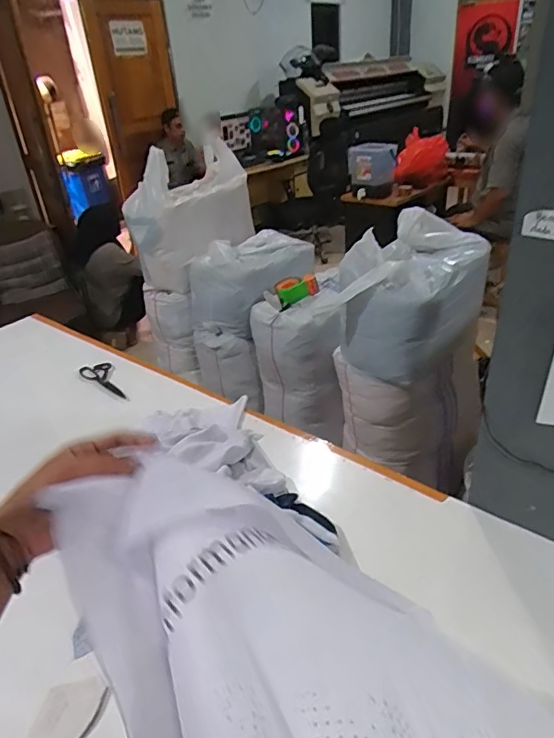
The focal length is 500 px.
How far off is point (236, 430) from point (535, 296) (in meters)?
0.62

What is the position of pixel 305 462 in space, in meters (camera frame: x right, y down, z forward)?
(0.055, 0.179, 0.961)

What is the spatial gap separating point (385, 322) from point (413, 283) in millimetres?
126

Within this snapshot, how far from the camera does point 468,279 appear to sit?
1.40m

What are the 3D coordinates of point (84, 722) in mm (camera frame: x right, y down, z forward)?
(-233, 427, 608)

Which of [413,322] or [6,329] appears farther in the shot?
[6,329]

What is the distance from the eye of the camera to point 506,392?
71.0cm

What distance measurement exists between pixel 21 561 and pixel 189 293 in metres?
1.54

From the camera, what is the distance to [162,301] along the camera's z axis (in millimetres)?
2032

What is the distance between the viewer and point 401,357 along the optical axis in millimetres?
1404

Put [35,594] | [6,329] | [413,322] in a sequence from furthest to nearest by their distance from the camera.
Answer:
[6,329], [413,322], [35,594]

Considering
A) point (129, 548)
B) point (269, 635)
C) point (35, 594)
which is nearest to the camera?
point (269, 635)

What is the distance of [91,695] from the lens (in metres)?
0.63

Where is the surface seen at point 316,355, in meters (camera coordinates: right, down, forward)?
(0.126, -0.043, 1.600)

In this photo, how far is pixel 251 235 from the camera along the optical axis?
1903 mm

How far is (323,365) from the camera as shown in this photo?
1.60 meters

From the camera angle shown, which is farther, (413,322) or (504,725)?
(413,322)

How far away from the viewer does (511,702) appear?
0.38 m

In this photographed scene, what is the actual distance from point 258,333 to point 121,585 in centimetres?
134.6

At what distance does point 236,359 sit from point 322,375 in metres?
0.39

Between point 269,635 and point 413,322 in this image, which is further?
point 413,322

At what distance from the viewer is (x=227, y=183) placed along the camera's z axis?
1816 millimetres

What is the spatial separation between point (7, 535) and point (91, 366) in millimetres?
941
